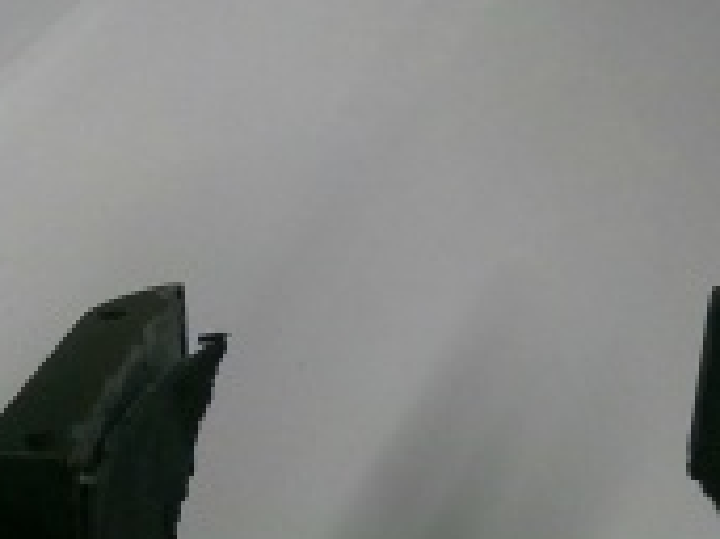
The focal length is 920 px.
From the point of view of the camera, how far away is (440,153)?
0.216 m

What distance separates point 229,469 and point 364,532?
2.8cm

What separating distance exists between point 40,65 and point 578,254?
0.447ft

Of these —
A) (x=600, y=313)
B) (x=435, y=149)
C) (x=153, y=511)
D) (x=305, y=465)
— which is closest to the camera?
(x=153, y=511)

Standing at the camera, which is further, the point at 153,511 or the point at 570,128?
the point at 570,128

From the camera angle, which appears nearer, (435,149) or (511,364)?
(511,364)

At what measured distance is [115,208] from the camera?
0.203 m

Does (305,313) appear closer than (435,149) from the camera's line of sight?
Yes

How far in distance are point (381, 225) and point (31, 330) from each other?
7.7 cm

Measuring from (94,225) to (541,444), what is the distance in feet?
0.345

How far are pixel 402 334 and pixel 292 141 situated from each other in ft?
0.185

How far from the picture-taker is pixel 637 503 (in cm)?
17.3

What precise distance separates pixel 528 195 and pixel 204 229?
74 millimetres

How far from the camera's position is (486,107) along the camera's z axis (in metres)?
0.224

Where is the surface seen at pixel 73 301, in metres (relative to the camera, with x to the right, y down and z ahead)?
(-0.059, 0.007, 0.190)

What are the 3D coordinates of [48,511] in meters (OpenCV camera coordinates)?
(-0.023, 0.018, 0.068)

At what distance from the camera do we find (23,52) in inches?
8.90

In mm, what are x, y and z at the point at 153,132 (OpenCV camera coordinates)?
(-48, -32, 214)

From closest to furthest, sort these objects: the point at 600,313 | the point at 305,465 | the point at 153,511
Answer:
the point at 153,511, the point at 305,465, the point at 600,313

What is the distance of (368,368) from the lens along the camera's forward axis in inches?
7.29

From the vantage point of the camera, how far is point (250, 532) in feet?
0.544

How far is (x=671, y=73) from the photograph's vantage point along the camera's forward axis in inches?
9.18

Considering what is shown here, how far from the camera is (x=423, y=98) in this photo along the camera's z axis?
224 millimetres
